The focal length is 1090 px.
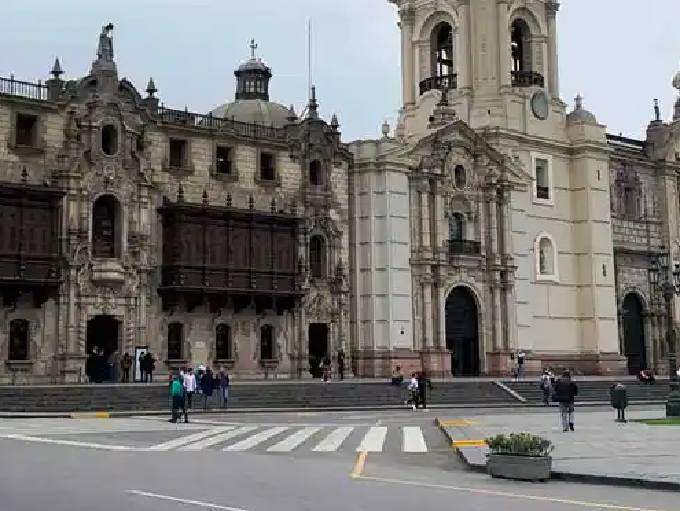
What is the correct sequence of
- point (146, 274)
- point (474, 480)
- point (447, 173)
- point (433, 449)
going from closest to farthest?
point (474, 480)
point (433, 449)
point (146, 274)
point (447, 173)

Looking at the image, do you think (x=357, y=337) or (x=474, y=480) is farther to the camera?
(x=357, y=337)

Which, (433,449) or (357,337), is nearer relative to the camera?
(433,449)

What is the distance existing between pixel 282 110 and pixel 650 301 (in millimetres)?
25436

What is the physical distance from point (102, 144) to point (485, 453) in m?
29.9

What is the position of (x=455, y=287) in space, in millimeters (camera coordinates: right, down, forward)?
(6165, 1711, 58603)

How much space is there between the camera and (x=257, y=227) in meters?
51.1

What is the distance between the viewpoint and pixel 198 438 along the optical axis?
2675cm

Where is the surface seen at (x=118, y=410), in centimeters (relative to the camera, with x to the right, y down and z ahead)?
(-786, 548, 3868)

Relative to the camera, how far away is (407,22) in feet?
217

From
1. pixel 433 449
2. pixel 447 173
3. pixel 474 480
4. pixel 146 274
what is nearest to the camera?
pixel 474 480

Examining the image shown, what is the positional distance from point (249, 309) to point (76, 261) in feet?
30.5

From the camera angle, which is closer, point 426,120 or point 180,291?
point 180,291

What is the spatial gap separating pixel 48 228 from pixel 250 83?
26.6 meters

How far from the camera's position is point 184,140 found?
164 feet

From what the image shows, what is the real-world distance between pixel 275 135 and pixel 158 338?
1213 cm

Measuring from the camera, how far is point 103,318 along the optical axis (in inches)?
1833

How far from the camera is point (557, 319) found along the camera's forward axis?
62294 mm

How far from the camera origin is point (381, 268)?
182ft

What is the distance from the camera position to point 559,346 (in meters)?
62.1

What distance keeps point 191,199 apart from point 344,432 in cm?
2206

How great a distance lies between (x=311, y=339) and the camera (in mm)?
54049

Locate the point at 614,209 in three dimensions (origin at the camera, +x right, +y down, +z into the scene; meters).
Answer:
(16.61, -2.81, 66.31)
